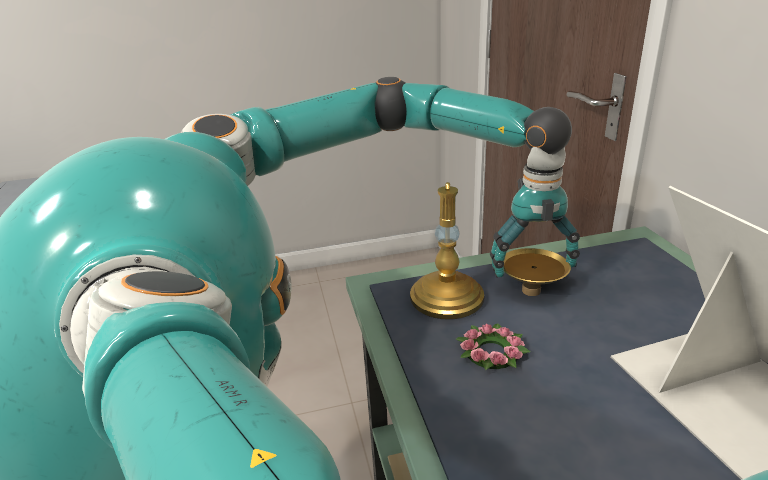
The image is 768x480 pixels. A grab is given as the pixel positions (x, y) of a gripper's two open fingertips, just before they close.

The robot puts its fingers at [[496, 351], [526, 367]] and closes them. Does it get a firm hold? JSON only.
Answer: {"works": true}

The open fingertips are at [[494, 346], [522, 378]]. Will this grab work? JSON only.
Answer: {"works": true}

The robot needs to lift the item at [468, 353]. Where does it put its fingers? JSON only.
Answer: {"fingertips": [[486, 349], [511, 376]]}

